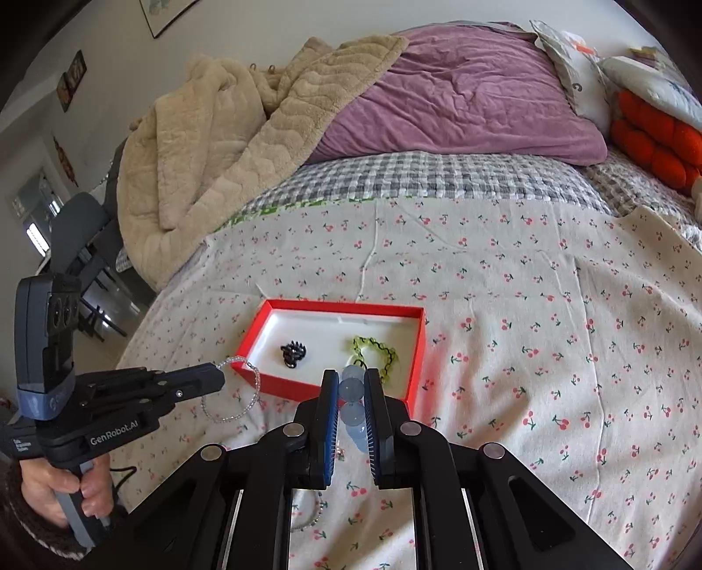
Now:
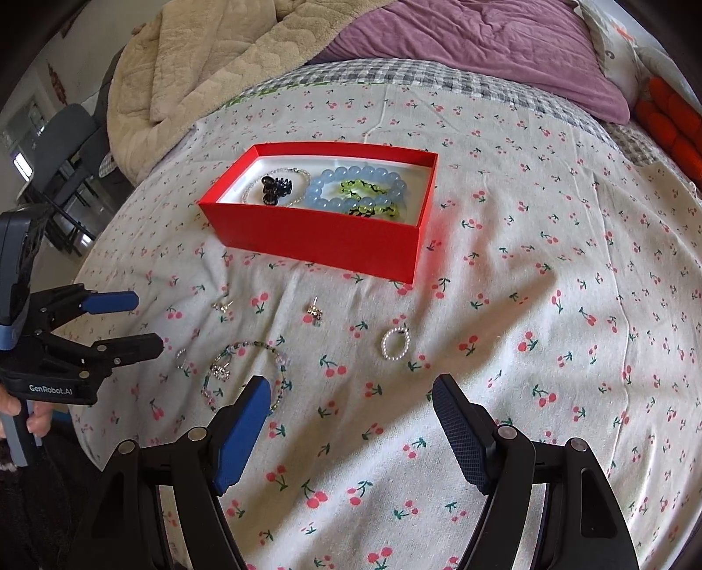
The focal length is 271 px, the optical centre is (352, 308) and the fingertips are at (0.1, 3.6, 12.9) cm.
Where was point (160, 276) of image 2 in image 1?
[204, 412]
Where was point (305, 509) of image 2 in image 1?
out of view
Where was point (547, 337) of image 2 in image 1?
[519, 453]
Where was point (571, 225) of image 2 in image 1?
[552, 327]
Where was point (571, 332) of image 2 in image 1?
[542, 442]
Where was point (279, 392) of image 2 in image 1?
[318, 510]
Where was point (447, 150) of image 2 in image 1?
[436, 276]
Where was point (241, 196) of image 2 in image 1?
[264, 352]
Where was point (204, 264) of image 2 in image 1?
[242, 407]
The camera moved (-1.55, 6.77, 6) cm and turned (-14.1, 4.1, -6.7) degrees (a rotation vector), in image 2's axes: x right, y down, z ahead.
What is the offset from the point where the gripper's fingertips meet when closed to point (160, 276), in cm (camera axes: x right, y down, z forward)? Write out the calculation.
Match in image 1: (204, 412)
Lens distortion: too large to triangulate
Depth ≈ 22.6 cm
Right of the camera ≈ -19.7 cm
Down from the camera ≈ -3.3 cm
Offset = (right, down, depth) - fingertips = (-19.7, -3.3, 22.6) - (0.1, 3.6, 12.9) = (-19.8, -6.9, 9.7) cm
Is that point where the fingertips would close? no
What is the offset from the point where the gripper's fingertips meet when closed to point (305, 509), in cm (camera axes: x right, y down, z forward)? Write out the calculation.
Match in image 1: out of view, so can't triangulate
Depth ≈ 11.4 cm
Right of the camera ≈ -2.5 cm
Down from the camera ≈ 10.7 cm
Offset = (right, down, depth) - fingertips = (-2.5, 10.7, 11.4) - (0.1, 3.6, 12.9) = (-2.6, 7.1, -1.5) cm
Is that point where the fingertips would close? no
